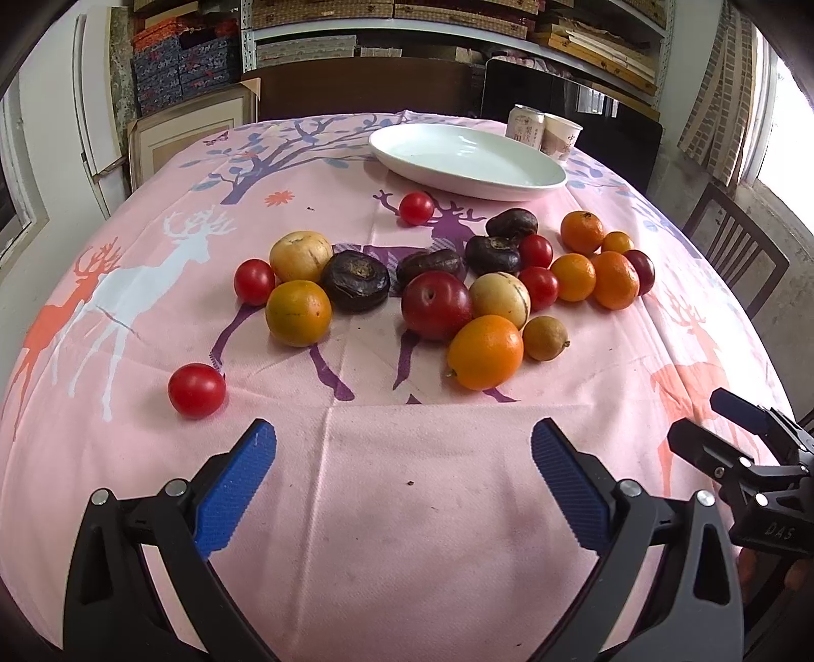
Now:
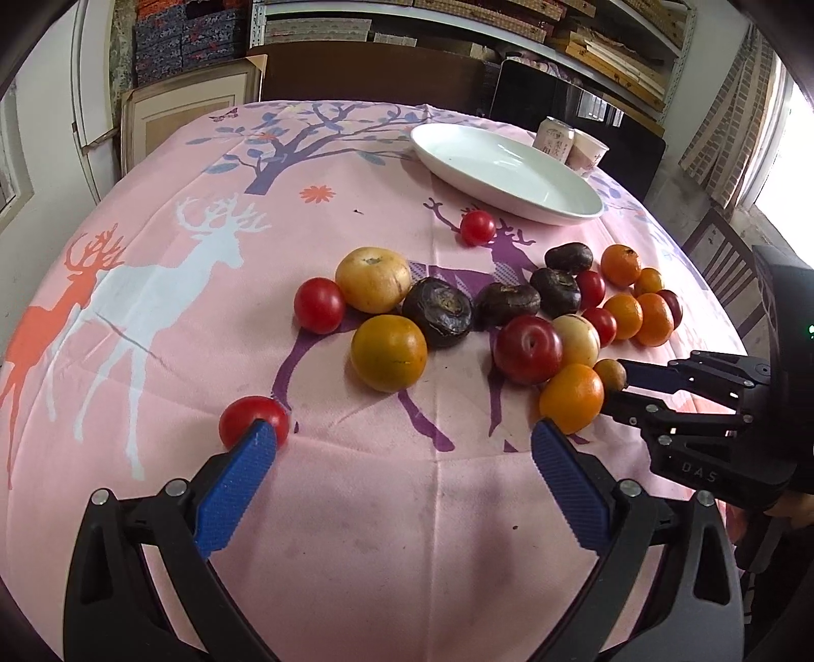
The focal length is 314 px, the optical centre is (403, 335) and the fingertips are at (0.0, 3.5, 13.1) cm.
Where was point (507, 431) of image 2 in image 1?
[414, 386]
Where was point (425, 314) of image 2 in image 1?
[333, 279]
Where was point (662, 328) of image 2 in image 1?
[623, 287]
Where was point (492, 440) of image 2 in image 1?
[395, 392]
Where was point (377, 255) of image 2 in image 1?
[301, 237]
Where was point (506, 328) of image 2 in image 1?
[409, 285]
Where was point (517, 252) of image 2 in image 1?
[461, 228]
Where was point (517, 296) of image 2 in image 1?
[429, 257]
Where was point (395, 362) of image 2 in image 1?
[289, 314]
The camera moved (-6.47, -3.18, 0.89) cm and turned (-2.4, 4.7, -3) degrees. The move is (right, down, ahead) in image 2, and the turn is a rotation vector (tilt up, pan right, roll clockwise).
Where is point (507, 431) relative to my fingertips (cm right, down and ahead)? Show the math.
In image 1: (414, 386)
Lens distortion: small
With the camera's turn undone = (414, 386) rotated by (2.4, -4.7, 3) degrees = (386, 372)
Disparity in x = 386 - 507 = -121 px
Pixels from centre = 386 - 403 = -17 px
Depth = (focal length * move right - pixels from centre * move ahead) / disparity = (314 * (-6.47) - (-17) * 0.89) / (-121) = (-2031.58 - (-15.13)) / (-121) = -2016.45 / (-121) = 16.7 cm
Right of the camera: about 6.0 cm
Down from the camera: about 5.5 cm
Offset = (right, down, depth) - fingertips = (6.0, 5.5, 16.7) - (0.0, 3.5, 13.1) = (6.0, 2.0, 3.6) cm
Between the fingers? no
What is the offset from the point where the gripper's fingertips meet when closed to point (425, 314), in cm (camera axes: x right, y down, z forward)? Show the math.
In image 1: (333, 279)
Lens distortion: small
With the camera's turn undone = (333, 279) rotated by (2.4, -4.7, 3) degrees = (308, 260)
Disparity in x = 308 - 425 = -117 px
Pixels from centre = 308 - 403 = -95 px
Depth = (focal length * move right - pixels from centre * move ahead) / disparity = (314 * (-6.47) - (-95) * 0.89) / (-117) = (-2031.58 - (-84.55)) / (-117) = -1947.03 / (-117) = 16.6 cm
Right of the camera = (x - centre x) * depth / focal length = (425 - 403) * 16.6 / 314 = 1.2 cm
Down from the camera = (y - centre y) * depth / focal length = (314 - 335) * 16.6 / 314 = -1.1 cm
Offset = (right, down, depth) - fingertips = (1.2, -1.1, 16.6) - (0.0, 3.5, 13.1) = (1.2, -4.6, 3.5) cm
Between the fingers? no
